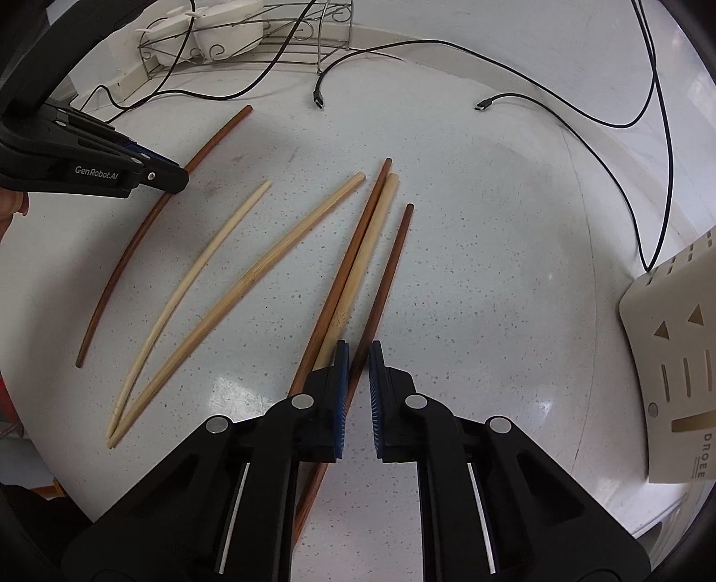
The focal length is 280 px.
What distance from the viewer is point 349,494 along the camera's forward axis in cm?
10.3

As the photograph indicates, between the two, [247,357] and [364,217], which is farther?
[364,217]

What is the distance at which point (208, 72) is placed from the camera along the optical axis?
235mm

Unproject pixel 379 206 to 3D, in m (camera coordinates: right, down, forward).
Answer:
(0.014, -0.046, 0.162)

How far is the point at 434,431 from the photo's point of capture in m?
0.064

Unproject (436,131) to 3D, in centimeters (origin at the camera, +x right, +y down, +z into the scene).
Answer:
(6.8, -12.6, 19.7)

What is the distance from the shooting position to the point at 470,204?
0.169 meters

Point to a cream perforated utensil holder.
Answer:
[671,340]

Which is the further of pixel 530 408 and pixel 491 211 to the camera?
pixel 491 211

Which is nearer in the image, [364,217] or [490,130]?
[364,217]

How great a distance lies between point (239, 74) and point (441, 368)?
1.140ft

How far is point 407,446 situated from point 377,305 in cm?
8.0

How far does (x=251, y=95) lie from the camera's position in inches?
8.16

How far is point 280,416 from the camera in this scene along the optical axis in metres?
0.070

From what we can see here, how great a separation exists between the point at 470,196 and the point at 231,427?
0.612 ft

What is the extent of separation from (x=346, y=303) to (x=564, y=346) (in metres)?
0.143

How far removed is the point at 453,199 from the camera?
170 millimetres

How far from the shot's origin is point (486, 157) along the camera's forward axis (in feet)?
0.625
